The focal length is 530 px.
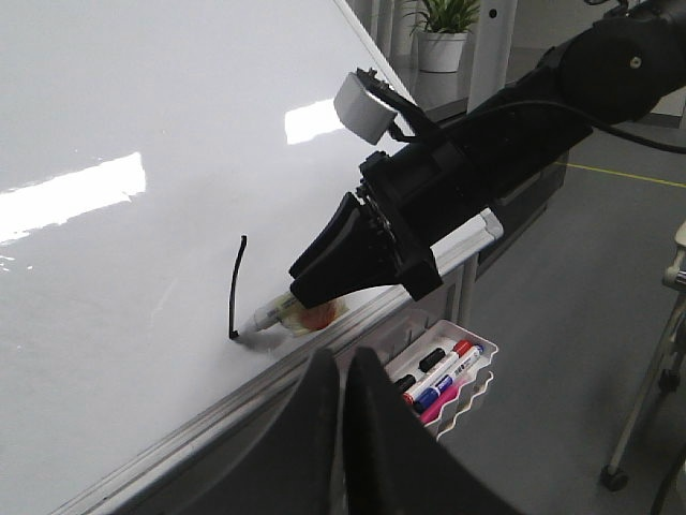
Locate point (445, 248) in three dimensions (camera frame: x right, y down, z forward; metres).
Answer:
(0.110, 0.013, 0.571)

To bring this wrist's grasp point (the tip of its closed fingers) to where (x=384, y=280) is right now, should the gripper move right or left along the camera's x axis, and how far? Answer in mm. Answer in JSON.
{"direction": "right", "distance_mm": 27}

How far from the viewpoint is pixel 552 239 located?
8.866ft

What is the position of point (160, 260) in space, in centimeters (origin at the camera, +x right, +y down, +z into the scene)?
(-12.7, 1.6, 36.8)

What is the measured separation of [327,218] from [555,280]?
82.40 inches

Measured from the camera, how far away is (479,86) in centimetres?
60.8

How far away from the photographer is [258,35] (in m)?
0.545

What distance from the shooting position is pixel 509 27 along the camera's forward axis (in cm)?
57.7

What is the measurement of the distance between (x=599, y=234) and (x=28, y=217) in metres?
2.867

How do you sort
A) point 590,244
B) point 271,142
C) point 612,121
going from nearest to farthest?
point 612,121, point 271,142, point 590,244

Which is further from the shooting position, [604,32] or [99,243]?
[99,243]

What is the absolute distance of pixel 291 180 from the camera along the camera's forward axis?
477 millimetres

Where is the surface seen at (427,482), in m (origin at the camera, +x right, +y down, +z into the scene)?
(0.011, 0.031, 0.067)

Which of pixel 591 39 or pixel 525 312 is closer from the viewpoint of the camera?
pixel 591 39

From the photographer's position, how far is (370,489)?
67 millimetres

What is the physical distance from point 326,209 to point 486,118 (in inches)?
7.88

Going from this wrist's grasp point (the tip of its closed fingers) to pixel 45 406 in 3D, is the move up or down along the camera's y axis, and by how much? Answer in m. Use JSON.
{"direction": "down", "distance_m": 0.059}

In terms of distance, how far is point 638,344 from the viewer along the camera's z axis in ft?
6.360

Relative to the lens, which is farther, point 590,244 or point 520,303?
point 590,244

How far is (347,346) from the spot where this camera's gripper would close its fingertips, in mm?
324

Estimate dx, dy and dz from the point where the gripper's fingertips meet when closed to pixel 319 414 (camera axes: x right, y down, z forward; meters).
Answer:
(-0.003, -0.005, -0.033)

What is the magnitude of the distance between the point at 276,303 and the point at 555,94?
0.228 metres

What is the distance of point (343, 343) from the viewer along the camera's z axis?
1.402 feet

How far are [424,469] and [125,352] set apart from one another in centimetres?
29.8

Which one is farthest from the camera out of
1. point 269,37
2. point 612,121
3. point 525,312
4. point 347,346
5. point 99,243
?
point 525,312

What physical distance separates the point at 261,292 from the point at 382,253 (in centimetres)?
11.5

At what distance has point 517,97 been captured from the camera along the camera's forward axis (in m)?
0.323
